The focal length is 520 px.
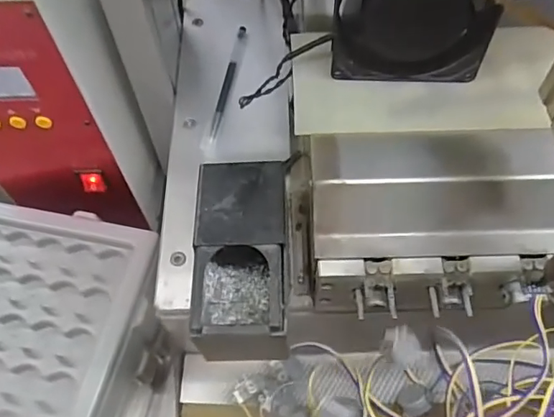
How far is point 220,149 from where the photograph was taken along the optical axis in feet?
1.37

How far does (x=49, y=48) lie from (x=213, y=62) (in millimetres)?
165

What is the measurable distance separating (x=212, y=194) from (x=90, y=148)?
0.528ft

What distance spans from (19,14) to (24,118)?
100 millimetres

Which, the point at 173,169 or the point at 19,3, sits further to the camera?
the point at 173,169

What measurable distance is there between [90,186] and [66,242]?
0.06 metres

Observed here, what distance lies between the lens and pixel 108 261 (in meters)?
0.46

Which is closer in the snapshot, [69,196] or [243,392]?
[243,392]

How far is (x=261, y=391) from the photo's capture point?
0.41m

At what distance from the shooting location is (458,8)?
0.29m

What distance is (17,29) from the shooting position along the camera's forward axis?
1.046 feet

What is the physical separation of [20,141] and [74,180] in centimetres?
5.7

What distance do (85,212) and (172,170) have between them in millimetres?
117

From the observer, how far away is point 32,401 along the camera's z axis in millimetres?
395

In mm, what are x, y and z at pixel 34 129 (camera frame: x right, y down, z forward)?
(-187, -61, 399)

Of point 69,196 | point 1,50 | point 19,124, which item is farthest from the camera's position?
point 69,196

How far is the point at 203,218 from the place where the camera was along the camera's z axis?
0.31m

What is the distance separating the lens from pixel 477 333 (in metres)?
0.44

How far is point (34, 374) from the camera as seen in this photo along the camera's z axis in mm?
414

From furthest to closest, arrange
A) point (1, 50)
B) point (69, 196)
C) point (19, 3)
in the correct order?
point (69, 196) → point (1, 50) → point (19, 3)

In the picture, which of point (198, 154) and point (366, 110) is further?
point (198, 154)

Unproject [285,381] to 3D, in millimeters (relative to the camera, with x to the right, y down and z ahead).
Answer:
(7, 139, 413)

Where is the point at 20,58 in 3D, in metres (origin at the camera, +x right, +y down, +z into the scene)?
(-0.170, -0.099, 0.341)
